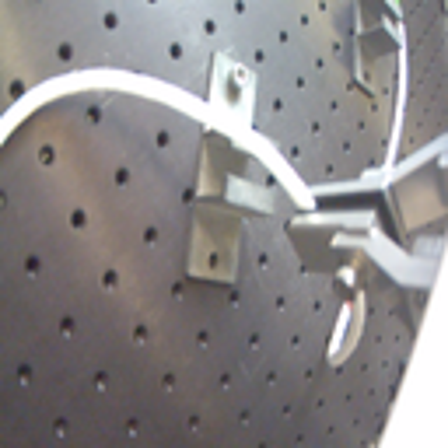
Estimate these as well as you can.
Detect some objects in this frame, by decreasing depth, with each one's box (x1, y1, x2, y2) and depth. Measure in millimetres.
- metal bracket: [354, 0, 402, 98], 245 mm
- metal bracket: [186, 52, 273, 284], 155 mm

